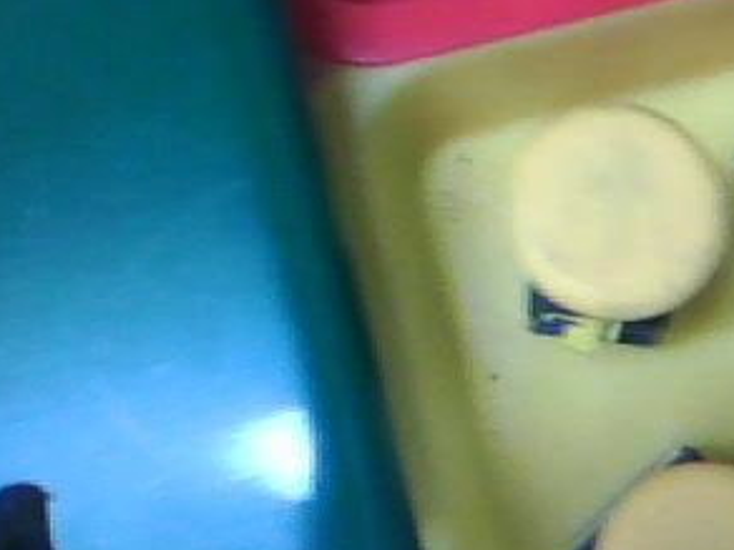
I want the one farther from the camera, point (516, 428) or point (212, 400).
point (516, 428)
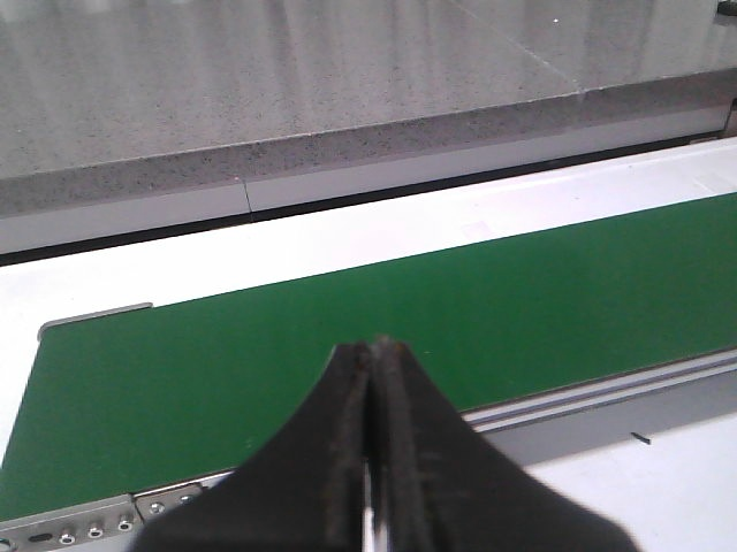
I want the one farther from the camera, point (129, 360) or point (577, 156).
point (577, 156)
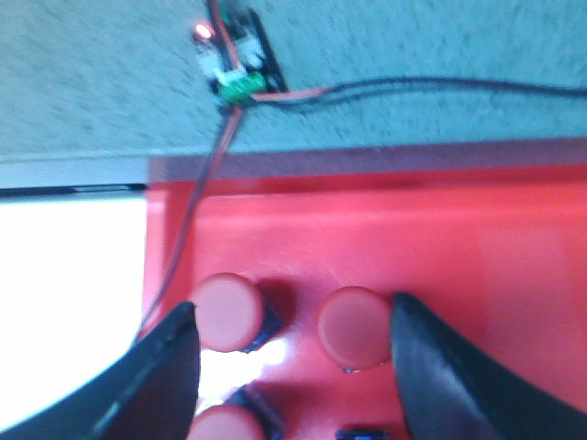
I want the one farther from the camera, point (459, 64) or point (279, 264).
point (279, 264)
